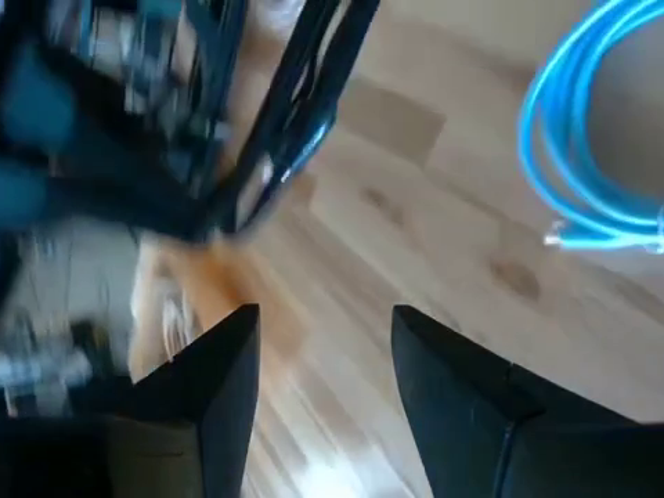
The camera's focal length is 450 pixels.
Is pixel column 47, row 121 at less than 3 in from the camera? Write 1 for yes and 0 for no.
0
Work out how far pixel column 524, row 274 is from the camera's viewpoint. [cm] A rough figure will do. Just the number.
29
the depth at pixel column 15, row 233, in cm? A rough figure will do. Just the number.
15
